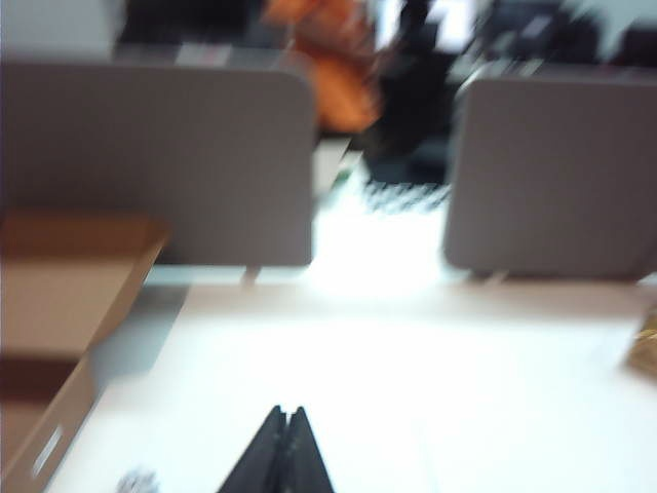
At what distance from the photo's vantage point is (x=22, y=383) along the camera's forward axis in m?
0.497

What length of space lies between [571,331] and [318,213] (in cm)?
54.4

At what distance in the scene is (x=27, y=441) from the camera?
38.9 centimetres

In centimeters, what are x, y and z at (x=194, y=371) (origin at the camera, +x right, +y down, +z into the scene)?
(-16.9, 15.2, 56.5)

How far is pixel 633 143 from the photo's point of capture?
0.685 metres

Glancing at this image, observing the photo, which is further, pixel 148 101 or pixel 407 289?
pixel 407 289

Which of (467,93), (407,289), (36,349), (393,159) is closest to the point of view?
(36,349)

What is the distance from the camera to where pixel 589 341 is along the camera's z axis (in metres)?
0.666

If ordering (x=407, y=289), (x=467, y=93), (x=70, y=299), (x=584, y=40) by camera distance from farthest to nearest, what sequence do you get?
1. (x=584, y=40)
2. (x=407, y=289)
3. (x=467, y=93)
4. (x=70, y=299)

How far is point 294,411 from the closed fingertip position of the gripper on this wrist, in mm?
449

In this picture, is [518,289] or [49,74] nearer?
[49,74]

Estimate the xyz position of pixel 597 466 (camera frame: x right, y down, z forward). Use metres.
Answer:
(0.268, 0.225, 0.475)

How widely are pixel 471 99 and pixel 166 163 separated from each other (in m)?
0.430

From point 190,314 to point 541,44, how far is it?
2.270m

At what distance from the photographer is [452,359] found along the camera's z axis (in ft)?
2.007

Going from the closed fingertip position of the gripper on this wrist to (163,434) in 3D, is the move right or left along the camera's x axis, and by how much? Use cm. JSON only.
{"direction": "left", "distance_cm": 16.6}

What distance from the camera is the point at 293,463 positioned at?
8.1cm

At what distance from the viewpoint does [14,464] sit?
1.209 feet

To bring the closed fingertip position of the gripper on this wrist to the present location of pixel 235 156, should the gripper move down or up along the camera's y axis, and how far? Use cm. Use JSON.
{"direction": "up", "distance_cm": 16.0}

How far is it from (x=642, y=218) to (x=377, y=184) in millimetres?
611

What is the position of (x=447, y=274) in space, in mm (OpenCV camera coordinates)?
(197, 52, 815)

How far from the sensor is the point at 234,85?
60.2cm

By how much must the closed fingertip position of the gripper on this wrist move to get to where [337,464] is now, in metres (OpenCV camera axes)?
(0.012, 0.179, 0.365)

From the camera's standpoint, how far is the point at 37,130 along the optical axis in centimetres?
60.7

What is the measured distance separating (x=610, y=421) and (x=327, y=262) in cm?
47.1

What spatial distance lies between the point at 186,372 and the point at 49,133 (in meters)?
0.358
